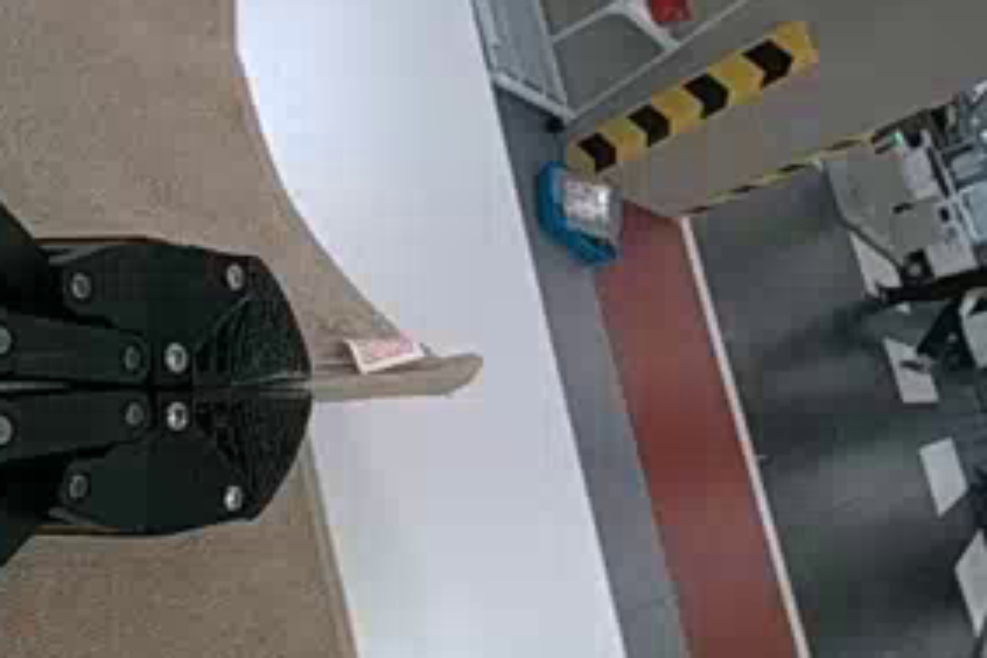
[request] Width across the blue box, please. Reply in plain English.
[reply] About 27 cm.
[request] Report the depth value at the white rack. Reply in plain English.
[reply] Around 224 cm.
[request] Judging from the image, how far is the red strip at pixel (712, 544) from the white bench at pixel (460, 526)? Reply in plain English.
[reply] 237 cm
